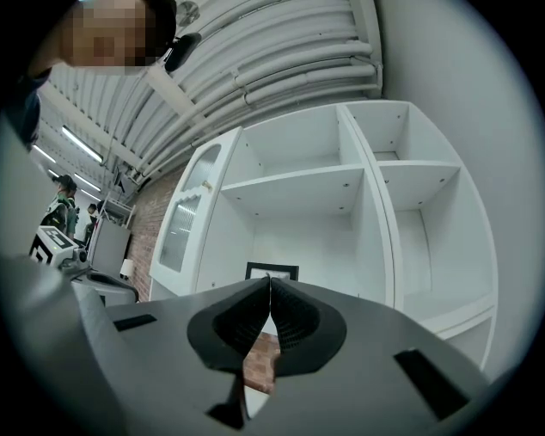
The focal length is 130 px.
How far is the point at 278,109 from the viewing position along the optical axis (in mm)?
914

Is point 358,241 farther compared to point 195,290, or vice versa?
point 358,241

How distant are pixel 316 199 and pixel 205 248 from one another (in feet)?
1.107

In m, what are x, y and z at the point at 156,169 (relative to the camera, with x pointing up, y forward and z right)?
(0.746, 1.548, -1.820)

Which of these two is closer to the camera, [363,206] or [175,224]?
[363,206]

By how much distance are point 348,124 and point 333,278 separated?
0.472 meters

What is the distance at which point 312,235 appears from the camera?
454 millimetres

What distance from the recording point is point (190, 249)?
307mm

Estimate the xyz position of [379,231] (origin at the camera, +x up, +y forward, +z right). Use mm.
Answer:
(-24, 186, 184)

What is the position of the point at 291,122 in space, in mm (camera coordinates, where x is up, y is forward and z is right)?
(376, 439, 76)

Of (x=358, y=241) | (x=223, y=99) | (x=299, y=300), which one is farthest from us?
(x=223, y=99)

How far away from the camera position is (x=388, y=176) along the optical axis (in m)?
0.230

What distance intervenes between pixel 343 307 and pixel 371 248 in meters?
0.234

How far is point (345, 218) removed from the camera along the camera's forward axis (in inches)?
16.82

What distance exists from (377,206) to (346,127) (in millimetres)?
261

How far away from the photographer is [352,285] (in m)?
0.343

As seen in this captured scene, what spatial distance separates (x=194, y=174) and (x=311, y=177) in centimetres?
47.4

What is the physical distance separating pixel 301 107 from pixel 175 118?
151.6 centimetres

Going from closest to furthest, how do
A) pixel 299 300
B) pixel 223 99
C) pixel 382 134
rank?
pixel 299 300 < pixel 382 134 < pixel 223 99

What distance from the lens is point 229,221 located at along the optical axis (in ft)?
1.356

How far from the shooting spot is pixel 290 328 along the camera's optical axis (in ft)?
0.240

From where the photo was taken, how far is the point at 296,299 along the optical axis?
0.233 feet

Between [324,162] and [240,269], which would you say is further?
[324,162]
